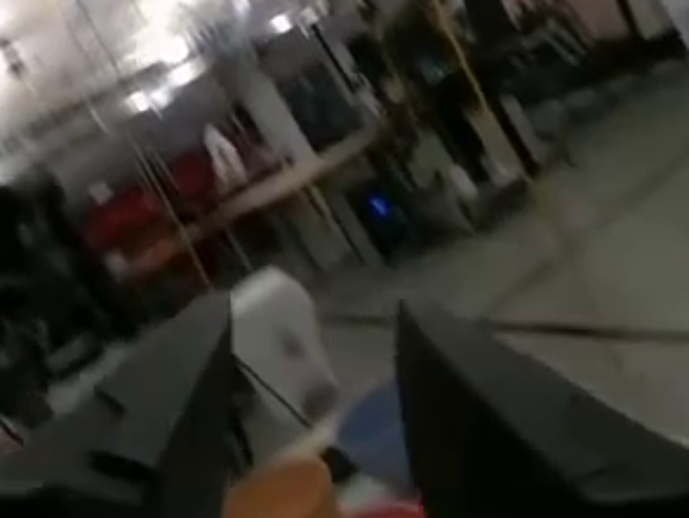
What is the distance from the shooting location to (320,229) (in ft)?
15.20

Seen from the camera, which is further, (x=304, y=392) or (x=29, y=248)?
(x=304, y=392)

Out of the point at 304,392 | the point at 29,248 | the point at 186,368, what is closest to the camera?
the point at 186,368

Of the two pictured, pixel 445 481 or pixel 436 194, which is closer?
pixel 445 481

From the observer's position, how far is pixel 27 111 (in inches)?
170.28

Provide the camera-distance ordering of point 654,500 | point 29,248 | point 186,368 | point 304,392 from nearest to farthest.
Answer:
point 654,500 → point 186,368 → point 29,248 → point 304,392

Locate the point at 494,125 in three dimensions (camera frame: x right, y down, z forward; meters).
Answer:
(0.855, -0.776, 4.506)

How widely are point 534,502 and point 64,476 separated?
0.04m

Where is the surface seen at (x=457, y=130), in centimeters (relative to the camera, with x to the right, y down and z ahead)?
(64.7, -75.9, 454.7)

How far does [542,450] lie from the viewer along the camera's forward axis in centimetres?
7.1

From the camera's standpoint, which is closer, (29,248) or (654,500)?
(654,500)

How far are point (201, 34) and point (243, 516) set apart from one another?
415.7cm

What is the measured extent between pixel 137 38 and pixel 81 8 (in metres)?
0.44

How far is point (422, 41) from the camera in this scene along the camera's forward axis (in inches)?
177.31

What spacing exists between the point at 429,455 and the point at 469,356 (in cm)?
1.7

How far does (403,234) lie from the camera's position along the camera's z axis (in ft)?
15.13

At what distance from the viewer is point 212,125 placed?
4565mm

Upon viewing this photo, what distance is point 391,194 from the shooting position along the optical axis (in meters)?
4.59

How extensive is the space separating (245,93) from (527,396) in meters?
4.65

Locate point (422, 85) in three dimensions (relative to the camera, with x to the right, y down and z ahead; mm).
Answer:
(446, -1027, 4533)

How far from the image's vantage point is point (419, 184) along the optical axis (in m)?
4.57

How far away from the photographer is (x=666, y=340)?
237.2cm

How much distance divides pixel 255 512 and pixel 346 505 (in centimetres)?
8.9
